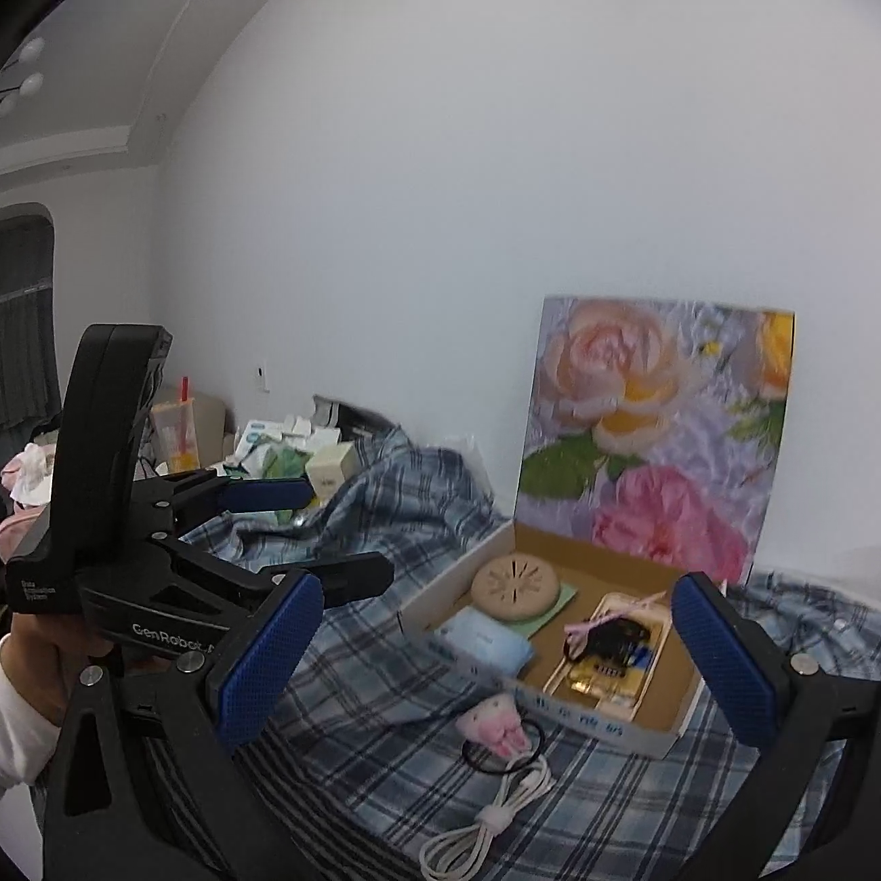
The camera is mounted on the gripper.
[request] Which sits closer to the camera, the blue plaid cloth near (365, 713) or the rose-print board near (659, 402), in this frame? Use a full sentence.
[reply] Of the blue plaid cloth near (365, 713) and the rose-print board near (659, 402), the camera is closer to the blue plaid cloth.
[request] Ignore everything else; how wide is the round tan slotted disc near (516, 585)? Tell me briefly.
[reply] The round tan slotted disc near (516, 585) measures 8.1 centimeters across.
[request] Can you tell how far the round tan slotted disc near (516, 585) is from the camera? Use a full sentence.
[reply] From where the picture was taken, the round tan slotted disc near (516, 585) is about 37.1 centimeters away.
